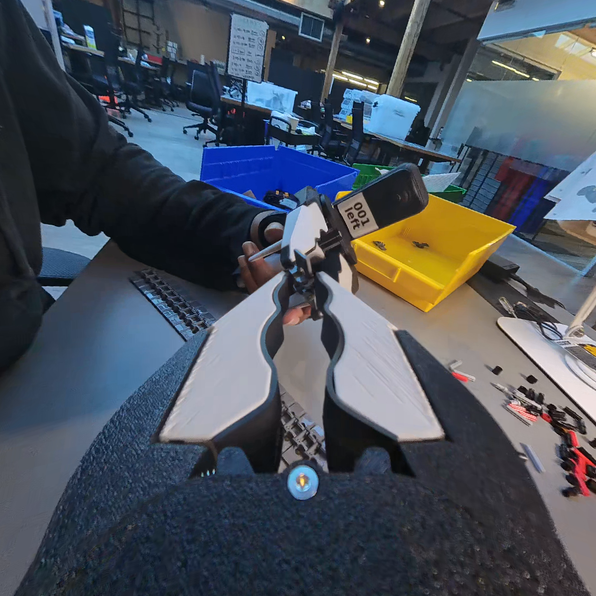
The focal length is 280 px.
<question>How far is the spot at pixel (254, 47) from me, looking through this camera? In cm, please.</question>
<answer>approximately 187.8 centimetres</answer>
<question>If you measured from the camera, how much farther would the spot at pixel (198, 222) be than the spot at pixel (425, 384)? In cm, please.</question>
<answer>approximately 25.5 centimetres</answer>
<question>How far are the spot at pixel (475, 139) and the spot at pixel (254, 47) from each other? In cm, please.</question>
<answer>approximately 447.5 centimetres</answer>
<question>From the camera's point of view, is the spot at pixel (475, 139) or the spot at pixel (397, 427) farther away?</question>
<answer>the spot at pixel (475, 139)</answer>
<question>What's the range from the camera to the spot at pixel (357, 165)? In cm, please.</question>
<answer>approximately 73.4 centimetres</answer>
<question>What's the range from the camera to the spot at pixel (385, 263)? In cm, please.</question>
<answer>approximately 39.1 centimetres</answer>
